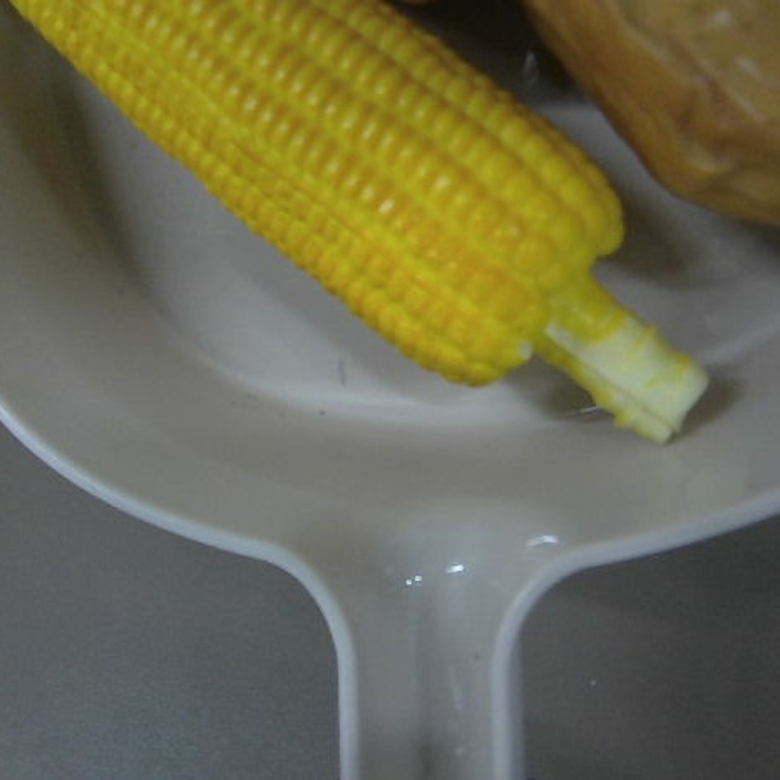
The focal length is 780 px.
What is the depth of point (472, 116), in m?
0.131
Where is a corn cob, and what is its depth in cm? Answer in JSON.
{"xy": [437, 205], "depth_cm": 13.0}
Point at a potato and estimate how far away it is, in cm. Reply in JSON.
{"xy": [760, 107], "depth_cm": 11.6}
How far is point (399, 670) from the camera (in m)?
0.127
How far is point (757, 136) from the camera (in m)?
0.118
